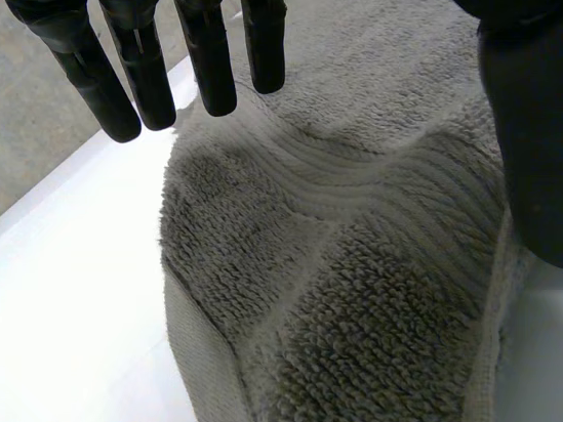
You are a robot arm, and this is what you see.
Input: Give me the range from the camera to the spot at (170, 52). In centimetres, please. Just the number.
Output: 62.7
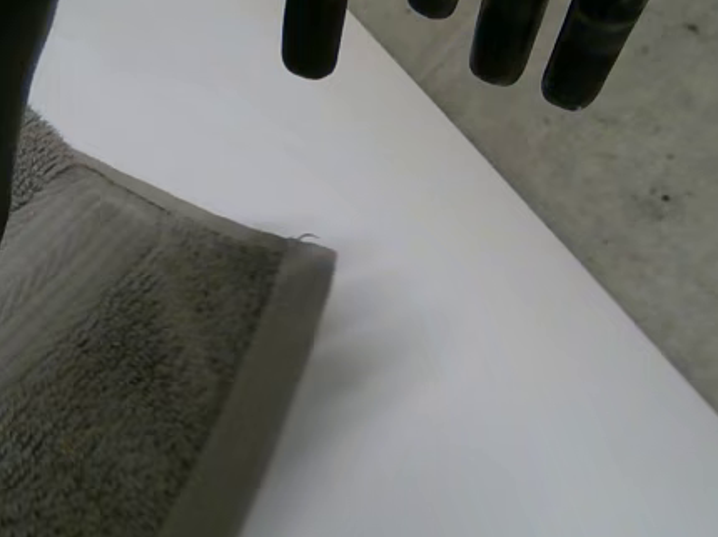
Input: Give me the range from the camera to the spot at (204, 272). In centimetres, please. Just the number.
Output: 21.6
